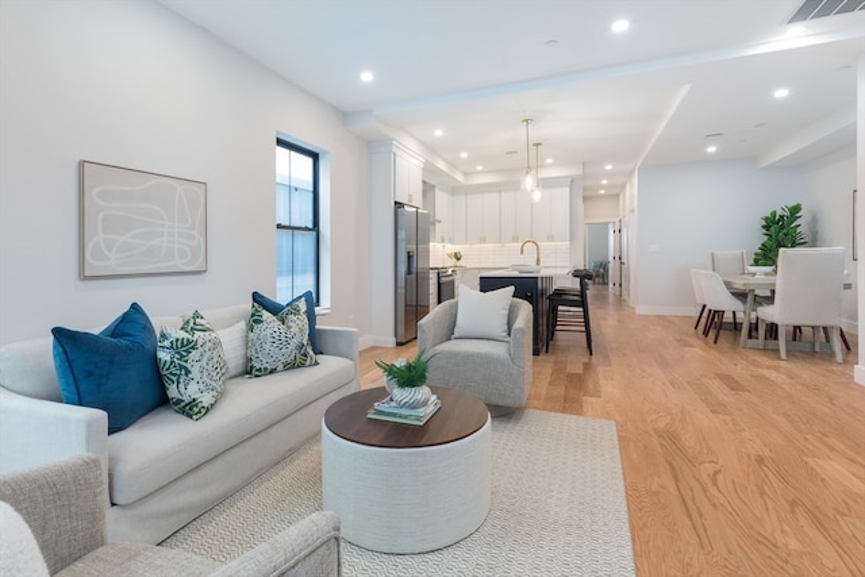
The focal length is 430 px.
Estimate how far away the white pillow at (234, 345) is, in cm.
247.9
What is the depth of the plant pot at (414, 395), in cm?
182.1
